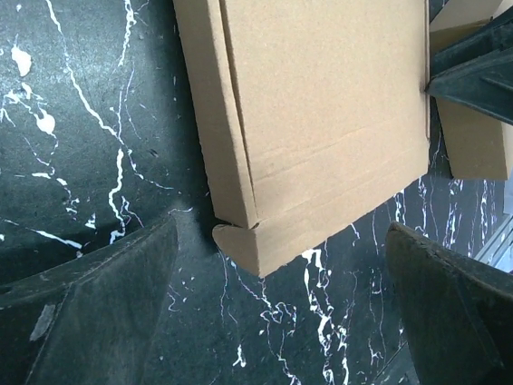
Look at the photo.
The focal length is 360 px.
the cardboard at <306, 56> is the destination; in depth from the camera, the box at <482, 144> goes closer
The correct sideways move for the gripper to avoid the cardboard at <306, 56> is to the left.
In this photo, the way the cardboard at <306, 56> must go, left or right, to reach the box at <482, 144> is right.
In this shot, the vertical image direction of the box at <482, 144> with respect to the cardboard at <306, 56> is down.
